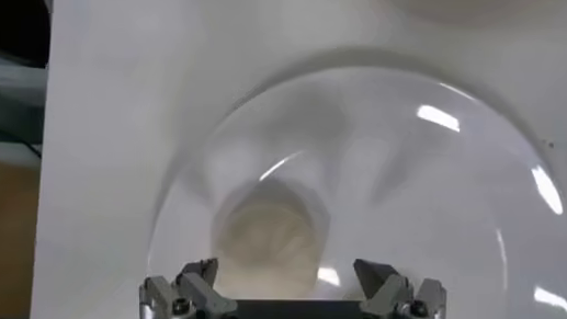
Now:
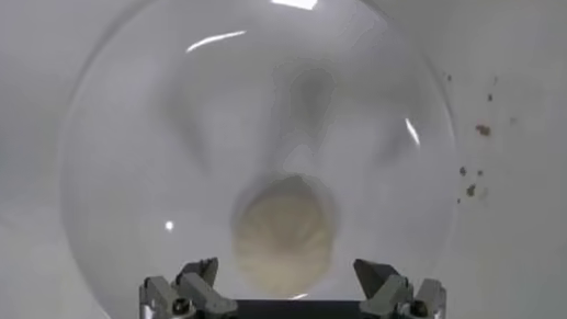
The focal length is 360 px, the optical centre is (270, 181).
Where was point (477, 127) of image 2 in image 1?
out of view
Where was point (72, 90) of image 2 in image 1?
[156, 198]
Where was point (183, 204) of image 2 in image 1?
hidden
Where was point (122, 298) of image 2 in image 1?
out of view
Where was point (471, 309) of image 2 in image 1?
out of view
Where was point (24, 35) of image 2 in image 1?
[109, 150]
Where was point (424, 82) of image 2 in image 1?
[526, 157]
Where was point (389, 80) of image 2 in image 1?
[485, 158]
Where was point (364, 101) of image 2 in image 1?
[458, 182]
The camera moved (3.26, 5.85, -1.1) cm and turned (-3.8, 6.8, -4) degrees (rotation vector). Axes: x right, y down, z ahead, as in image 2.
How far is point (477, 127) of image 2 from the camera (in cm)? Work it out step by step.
Same point in image 1: out of view, so can't triangulate
Depth ≈ 32.7 cm
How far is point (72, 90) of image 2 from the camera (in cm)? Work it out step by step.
Same point in image 1: (156, 198)
Lens distortion: small
Corrected for the turn = (156, 198) rotated by (3.8, -6.8, 4) degrees = (107, 164)
Shift in y = 164 - 90 = 74 px
Pixels from centre = 164 - 181 = -17 px
Depth = (focal length * move down - pixels from centre * move ahead) / shift = (360 * 5.85 - (-17) * (-1.1)) / 74 = (2106 - 18.7) / 74 = 2087.3 / 74 = 28.2 cm
